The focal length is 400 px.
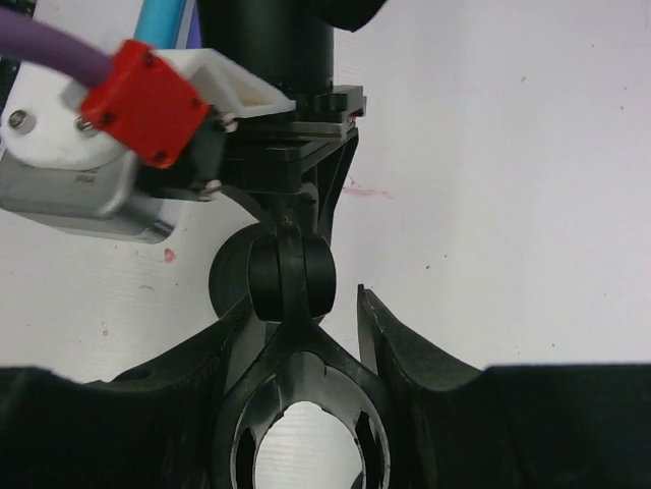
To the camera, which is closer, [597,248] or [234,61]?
[234,61]

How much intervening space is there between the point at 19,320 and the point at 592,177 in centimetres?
60.3

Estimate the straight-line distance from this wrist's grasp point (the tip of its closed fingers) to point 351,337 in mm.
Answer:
253

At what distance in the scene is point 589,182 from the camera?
0.46 m

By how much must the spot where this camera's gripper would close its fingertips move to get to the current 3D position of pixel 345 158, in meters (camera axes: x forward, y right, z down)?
(0.080, 0.016, -0.070)

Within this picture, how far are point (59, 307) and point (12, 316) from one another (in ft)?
0.12

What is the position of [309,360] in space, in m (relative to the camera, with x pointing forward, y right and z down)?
(0.096, -0.004, 0.027)

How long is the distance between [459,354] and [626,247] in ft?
0.80

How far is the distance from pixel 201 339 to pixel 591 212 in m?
0.49

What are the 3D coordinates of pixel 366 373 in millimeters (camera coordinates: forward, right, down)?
(90, 9, 29)

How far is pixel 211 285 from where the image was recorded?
0.36 metres

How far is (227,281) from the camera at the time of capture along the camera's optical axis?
1.176ft

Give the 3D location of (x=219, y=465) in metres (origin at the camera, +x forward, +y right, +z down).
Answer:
(0.082, -0.023, 0.045)

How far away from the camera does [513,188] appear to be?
1.440 ft

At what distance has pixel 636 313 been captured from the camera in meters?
0.45

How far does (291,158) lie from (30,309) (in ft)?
1.09

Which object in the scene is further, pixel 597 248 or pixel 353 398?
pixel 597 248

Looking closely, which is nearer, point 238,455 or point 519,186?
point 238,455

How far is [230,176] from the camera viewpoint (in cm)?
14.5

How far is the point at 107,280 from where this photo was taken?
35.5 centimetres

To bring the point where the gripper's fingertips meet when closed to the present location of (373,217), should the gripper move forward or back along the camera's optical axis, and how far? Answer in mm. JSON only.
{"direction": "forward", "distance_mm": 258}

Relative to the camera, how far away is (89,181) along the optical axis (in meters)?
0.09

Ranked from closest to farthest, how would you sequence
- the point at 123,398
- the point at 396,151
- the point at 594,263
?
the point at 123,398
the point at 396,151
the point at 594,263

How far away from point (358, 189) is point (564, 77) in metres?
0.29

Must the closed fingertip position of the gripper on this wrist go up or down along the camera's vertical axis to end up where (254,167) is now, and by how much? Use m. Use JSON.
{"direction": "up", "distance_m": 0.047}

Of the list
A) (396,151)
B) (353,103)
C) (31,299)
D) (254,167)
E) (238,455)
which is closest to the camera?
(238,455)

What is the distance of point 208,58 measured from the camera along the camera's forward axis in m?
0.10
